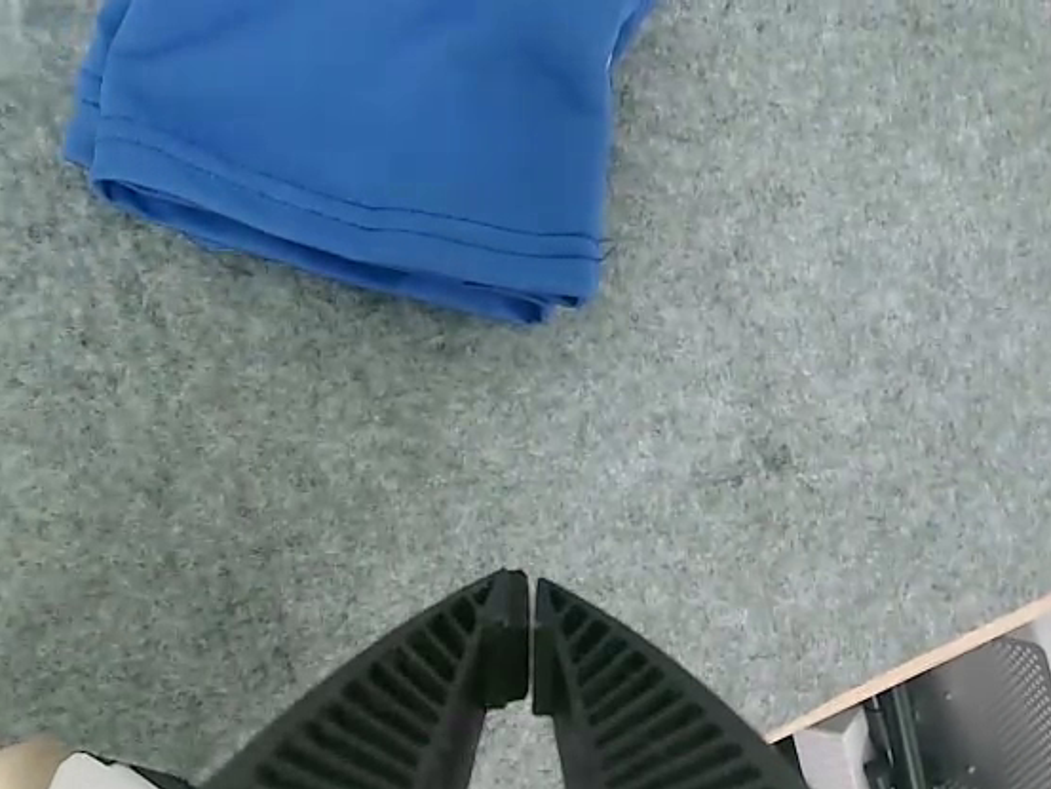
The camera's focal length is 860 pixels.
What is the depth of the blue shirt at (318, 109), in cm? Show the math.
Real span ≈ 14.2 cm
Opposite edges: (84, 64), (606, 166)
Apparent span = √((606 − 84)² + (166 − 64)²) = 532 px
Distance from the camera = focal length × real span / apparent span = 860 × 14.2 / 532 = 23.0 cm
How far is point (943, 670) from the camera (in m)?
0.90
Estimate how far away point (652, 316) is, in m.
0.31
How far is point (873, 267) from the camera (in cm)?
34.0
